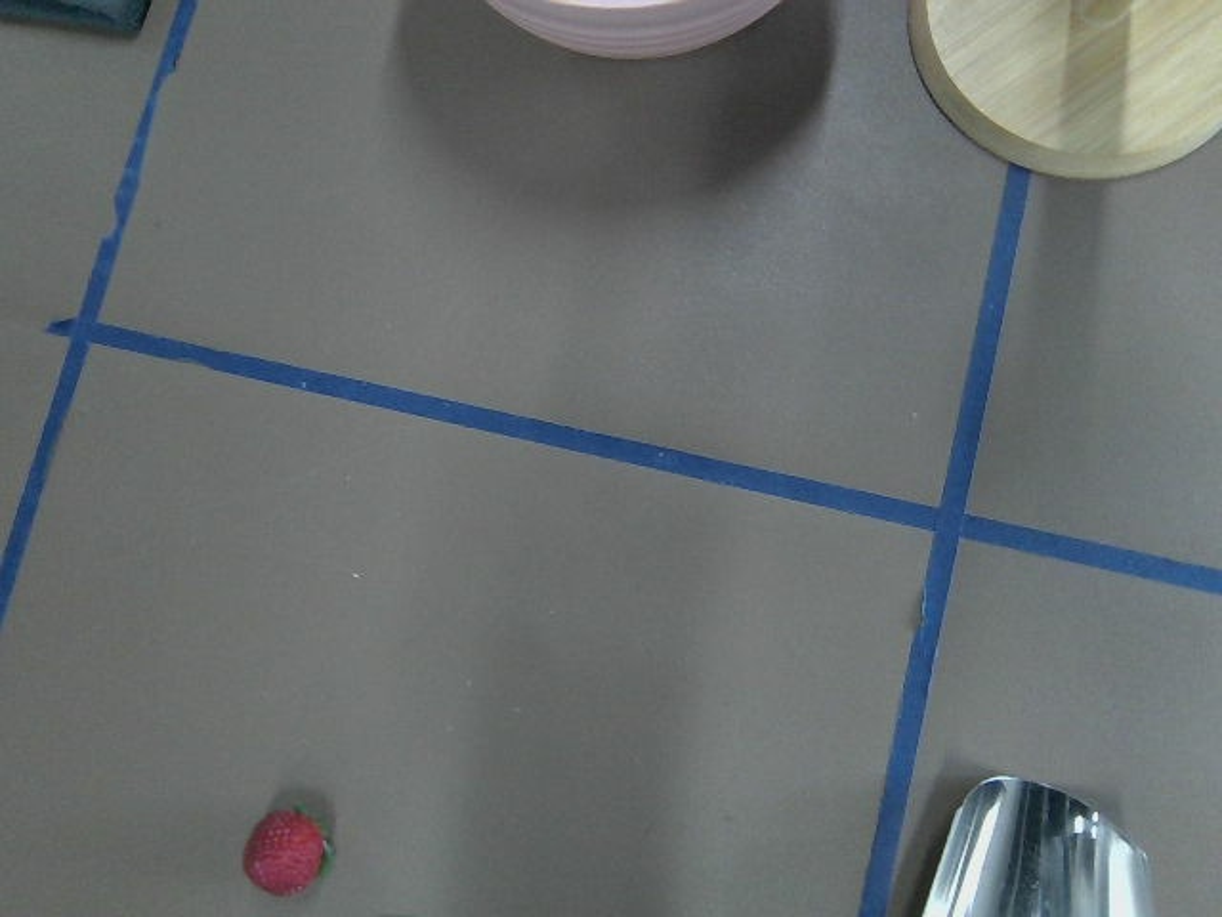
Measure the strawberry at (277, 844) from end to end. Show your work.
Actual size ~ 3.1 cm
Edge pixels: (257, 825), (313, 880)
Apparent size = sqrt((313 - 257)**2 + (880 - 825)**2) = 78 px
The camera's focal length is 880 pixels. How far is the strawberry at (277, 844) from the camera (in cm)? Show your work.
Distance from the camera = focal length * actual size / apparent size = 880 * 3.1 / 78 = 35.0 cm
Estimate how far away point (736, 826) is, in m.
0.359
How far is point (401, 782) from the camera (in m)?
0.373
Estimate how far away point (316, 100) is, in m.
0.417
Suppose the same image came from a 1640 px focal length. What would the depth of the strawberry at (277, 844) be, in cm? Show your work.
Distance from the camera = focal length * actual size / apparent size = 1640 * 3.1 / 78 = 65.2 cm
